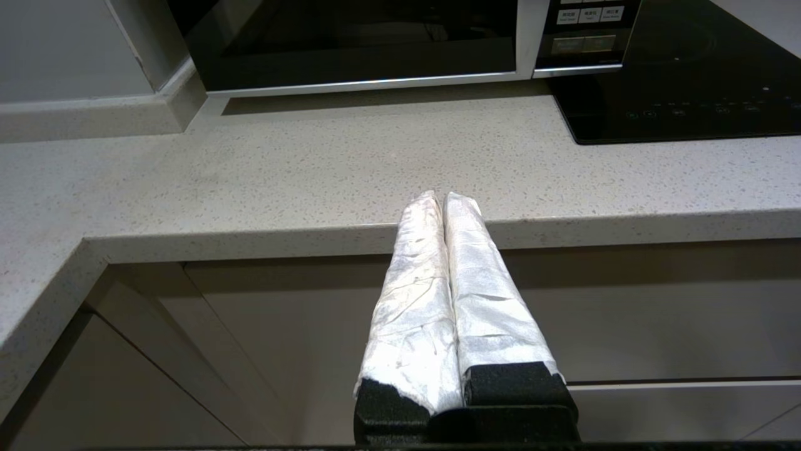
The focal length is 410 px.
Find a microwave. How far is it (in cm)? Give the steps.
Position in the image: (273, 47)
Endpoints: (188, 48), (626, 48)
Size in pixels = 626 − 188 = 438 px
True size ≈ 48.4 cm
Distance = focal length × true size / size in pixels = 410 × 48.4 / 438 = 45.3 cm
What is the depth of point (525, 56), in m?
0.445
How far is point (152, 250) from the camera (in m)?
0.398
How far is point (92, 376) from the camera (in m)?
0.434
